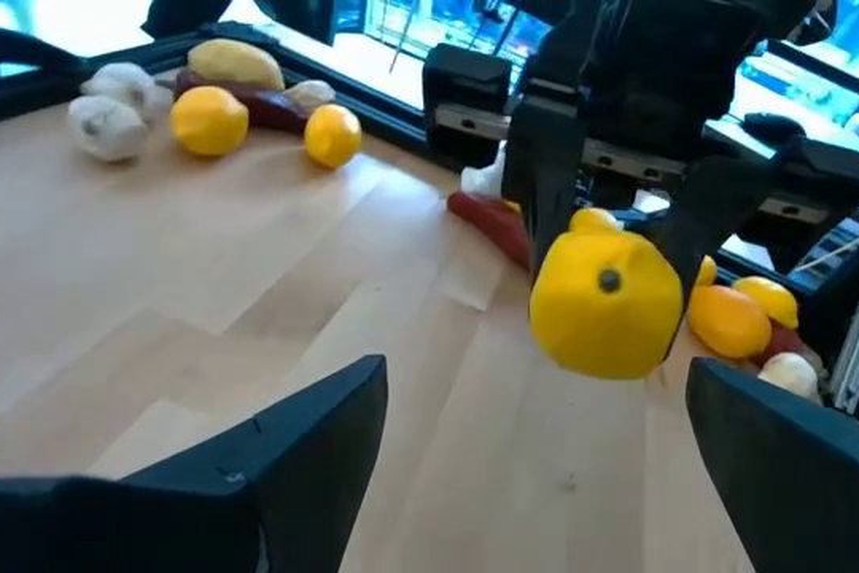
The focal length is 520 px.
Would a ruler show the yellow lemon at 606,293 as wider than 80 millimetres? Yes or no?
No
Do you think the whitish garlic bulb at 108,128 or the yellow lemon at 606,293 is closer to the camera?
The yellow lemon
